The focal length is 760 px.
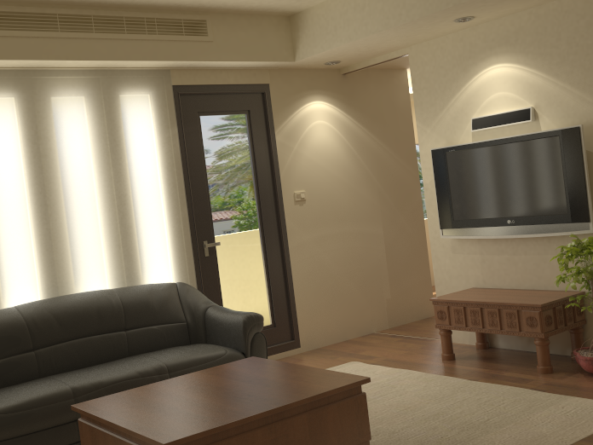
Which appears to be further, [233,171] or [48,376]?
[233,171]

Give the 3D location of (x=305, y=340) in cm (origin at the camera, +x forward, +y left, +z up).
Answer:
(696, -8, -108)

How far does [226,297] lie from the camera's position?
6.52 meters

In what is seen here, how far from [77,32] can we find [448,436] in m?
3.71

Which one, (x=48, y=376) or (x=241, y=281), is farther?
(x=241, y=281)

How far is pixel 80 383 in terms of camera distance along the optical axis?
4589 millimetres

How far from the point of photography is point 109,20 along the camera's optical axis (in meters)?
5.71

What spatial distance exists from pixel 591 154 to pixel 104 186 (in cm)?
359

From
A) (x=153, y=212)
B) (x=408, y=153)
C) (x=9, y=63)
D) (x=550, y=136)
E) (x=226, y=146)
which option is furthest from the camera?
(x=408, y=153)

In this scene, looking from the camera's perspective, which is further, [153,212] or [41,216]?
[153,212]

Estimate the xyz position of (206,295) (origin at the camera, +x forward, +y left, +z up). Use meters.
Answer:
(6.36, 0.76, -0.62)

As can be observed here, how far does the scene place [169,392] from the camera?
3999 millimetres

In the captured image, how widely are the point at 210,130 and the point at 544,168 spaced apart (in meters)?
2.72

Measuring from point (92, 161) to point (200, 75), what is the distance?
49.5 inches

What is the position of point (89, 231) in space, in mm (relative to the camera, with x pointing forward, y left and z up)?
(5690, 1583, -68)

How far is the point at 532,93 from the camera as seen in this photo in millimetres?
5762

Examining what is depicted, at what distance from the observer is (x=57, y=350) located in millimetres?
5054

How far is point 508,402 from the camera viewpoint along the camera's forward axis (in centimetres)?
478

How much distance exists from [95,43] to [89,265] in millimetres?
1658

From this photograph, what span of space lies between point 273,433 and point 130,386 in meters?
1.54

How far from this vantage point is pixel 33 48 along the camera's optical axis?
17.1 feet

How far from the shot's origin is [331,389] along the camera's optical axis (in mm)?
3719

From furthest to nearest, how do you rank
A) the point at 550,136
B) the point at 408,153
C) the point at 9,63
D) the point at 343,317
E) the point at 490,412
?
the point at 408,153 → the point at 343,317 → the point at 550,136 → the point at 9,63 → the point at 490,412
